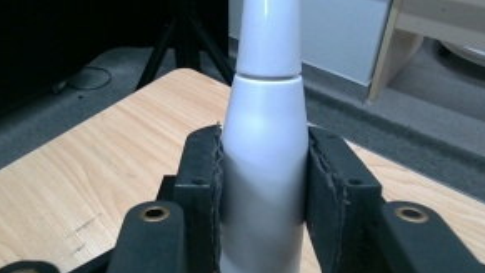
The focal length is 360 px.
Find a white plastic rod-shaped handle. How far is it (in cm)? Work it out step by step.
Pixel: (265, 132)
Endpoints: (224, 132), (307, 134)
Size in pixels = sqrt((307 - 224)^2 + (134 - 132)^2) = 83 px
Real size ≈ 2.1 cm
Distance = focal length * real size / size in pixels = 360 * 2.1 / 83 = 9.1 cm
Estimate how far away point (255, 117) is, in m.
0.09
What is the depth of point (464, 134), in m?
1.27
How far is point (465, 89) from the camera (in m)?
1.47
